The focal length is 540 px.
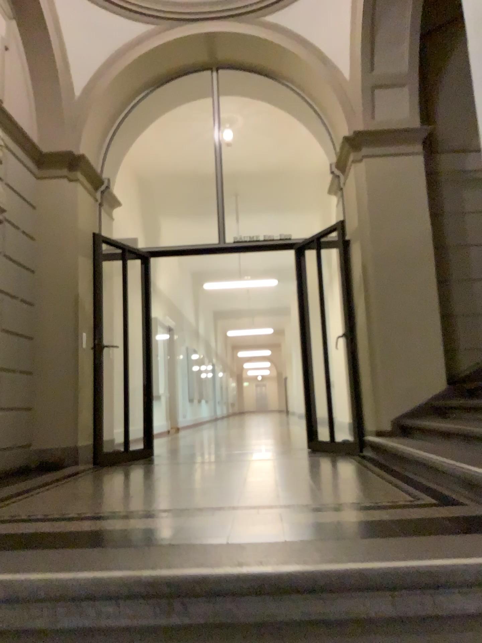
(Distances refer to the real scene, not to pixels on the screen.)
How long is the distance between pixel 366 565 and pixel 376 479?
5.36ft

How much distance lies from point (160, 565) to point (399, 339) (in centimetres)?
377

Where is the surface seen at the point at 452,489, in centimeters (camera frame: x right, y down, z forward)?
(94, 76, 244)

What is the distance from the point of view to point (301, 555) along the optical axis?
1.64m

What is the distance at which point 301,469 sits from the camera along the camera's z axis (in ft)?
12.1

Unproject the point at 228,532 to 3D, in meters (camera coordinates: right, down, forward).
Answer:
(-0.05, 0.78, 1.99)

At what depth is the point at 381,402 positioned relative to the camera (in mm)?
4906

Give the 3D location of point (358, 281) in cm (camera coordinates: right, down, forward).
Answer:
(108, -35, 499)

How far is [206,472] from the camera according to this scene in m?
3.72

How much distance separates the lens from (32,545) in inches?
78.7

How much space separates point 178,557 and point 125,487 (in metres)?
1.64

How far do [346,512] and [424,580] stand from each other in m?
0.76

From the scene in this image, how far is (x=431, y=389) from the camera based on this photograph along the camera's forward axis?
16.0ft

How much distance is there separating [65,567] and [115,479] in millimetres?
2028

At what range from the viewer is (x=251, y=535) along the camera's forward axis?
194 cm

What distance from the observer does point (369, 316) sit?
4.97m

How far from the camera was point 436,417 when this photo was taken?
4.33 m
